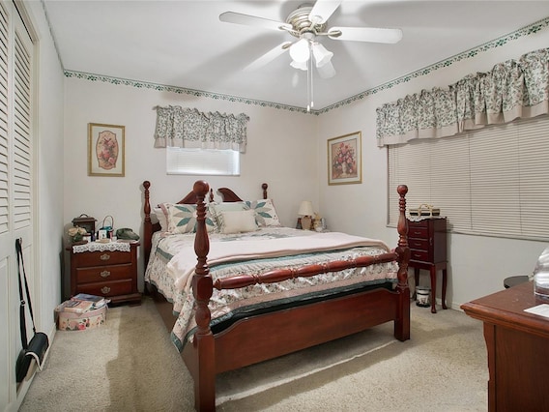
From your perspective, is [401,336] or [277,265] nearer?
[277,265]

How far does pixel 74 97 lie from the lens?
347 cm

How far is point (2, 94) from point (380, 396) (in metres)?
2.55

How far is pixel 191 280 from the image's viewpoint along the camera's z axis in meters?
1.73

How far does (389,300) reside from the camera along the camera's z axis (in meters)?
2.43

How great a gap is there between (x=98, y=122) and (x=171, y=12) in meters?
1.82

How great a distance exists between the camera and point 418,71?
342 cm

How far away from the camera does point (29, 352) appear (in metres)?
1.68

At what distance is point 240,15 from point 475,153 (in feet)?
8.25

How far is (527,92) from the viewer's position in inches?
101

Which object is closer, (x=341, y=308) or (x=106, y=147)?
(x=341, y=308)

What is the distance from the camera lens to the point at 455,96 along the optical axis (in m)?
3.06

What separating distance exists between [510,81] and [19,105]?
3.67 m

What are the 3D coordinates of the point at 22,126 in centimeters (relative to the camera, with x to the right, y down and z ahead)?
(-156, -49, 194)

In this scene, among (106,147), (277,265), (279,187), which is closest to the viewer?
(277,265)

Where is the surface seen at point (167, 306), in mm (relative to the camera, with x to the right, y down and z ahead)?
(-847, 795, 2470)

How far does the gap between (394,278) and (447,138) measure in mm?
1706

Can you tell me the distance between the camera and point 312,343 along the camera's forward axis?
208 cm

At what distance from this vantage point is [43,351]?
180cm

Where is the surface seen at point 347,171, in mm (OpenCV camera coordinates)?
(1057, -496, 4437)

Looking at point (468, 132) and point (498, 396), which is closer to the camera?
point (498, 396)

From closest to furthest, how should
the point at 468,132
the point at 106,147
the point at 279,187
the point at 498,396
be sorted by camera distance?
1. the point at 498,396
2. the point at 468,132
3. the point at 106,147
4. the point at 279,187

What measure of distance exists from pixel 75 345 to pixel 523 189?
12.9 feet
